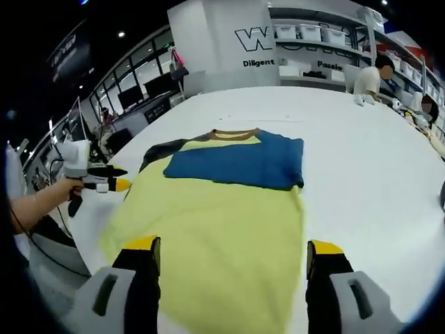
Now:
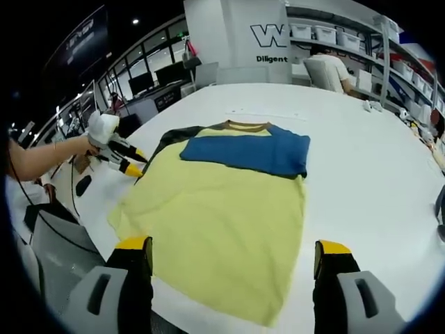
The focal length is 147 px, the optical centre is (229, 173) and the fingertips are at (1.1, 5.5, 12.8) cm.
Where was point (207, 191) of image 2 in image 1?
[192, 211]
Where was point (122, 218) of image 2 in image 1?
[109, 243]
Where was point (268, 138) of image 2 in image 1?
[256, 146]
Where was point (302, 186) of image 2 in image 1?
[299, 199]
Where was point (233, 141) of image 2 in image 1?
[219, 153]
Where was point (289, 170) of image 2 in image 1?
[283, 180]
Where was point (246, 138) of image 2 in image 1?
[233, 148]
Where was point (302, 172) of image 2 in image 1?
[298, 182]
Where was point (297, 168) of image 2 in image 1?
[292, 177]
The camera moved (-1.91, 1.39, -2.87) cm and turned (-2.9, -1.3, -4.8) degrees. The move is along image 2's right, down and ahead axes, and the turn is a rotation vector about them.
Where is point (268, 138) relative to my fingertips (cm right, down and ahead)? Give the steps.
Same point in image 1: (256, 146)
Lens distortion: small
With the camera's turn undone = (256, 146) rotated by (2.9, 1.3, 4.8) degrees = (262, 141)
Parallax in x = 262 - 268 = -6 px, too small to triangulate
Depth: about 34.3 cm
Right of the camera: about 9.3 cm
Down from the camera: about -8.6 cm
From the fingertips = (right, down, depth) - fingertips = (9.3, -8.6, 34.3) - (1.1, 5.5, 12.8) = (8.2, -14.1, 21.5) cm
Is that point where the fingertips would close? no
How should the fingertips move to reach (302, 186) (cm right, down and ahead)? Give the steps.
Same point in image 1: (299, 199)
Lens distortion: too large to triangulate
Depth: about 22.8 cm
Right of the camera: about 12.3 cm
Down from the camera: about 2.2 cm
From the fingertips = (right, down, depth) - fingertips = (12.3, 2.2, 22.8) - (1.1, 5.5, 12.8) = (11.2, -3.3, 10.0) cm
Is that point where the fingertips would close? no
